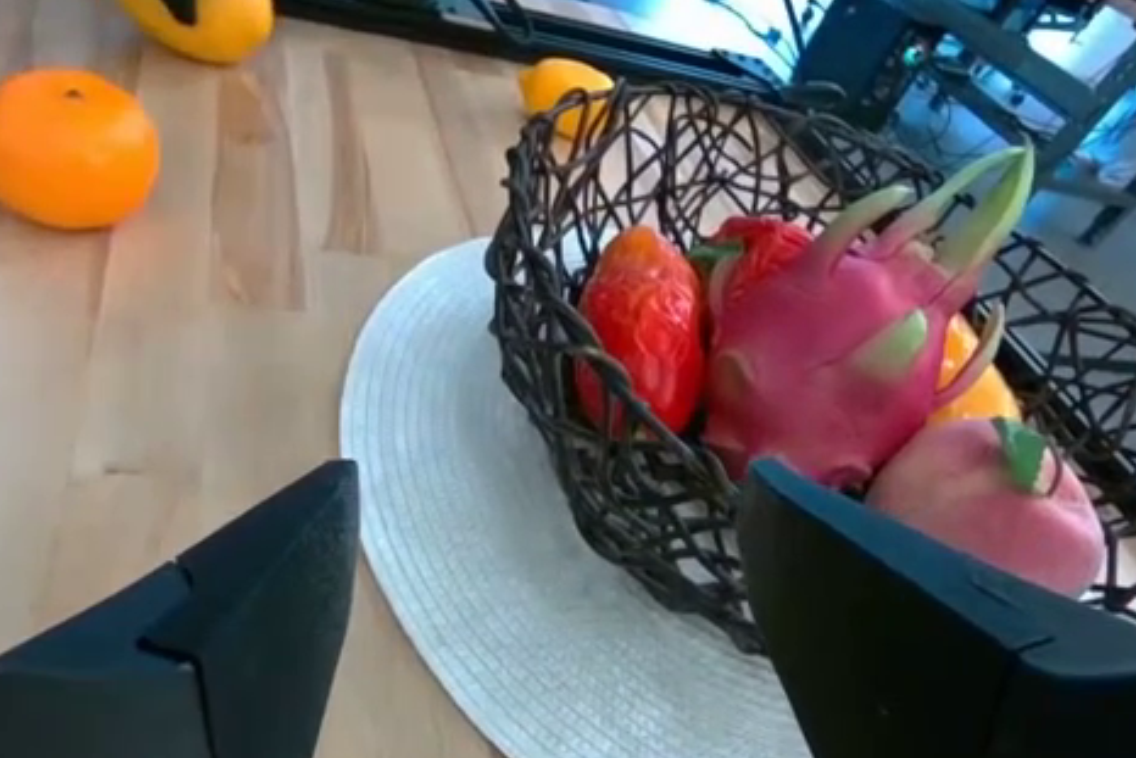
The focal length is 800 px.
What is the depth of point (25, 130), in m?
0.318
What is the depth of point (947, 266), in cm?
31.9
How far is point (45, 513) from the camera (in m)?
0.257
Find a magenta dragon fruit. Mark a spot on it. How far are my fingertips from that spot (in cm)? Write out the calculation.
Where the fingertips would meet: pixel (571, 513), depth: about 10.9 cm
Magenta dragon fruit: pixel (827, 335), depth: about 29.8 cm
Forward = object depth - fingertip depth = 29.8 - 10.9 = 18.9 cm
Right of the fingertips: about 11.4 cm
Down from the fingertips: about -3.4 cm
Straight-line distance = sqrt(forward^2 + right^2 + down^2) = sqrt(18.9^2 + 11.4^2 + (-3.4)^2) = 22.3 cm
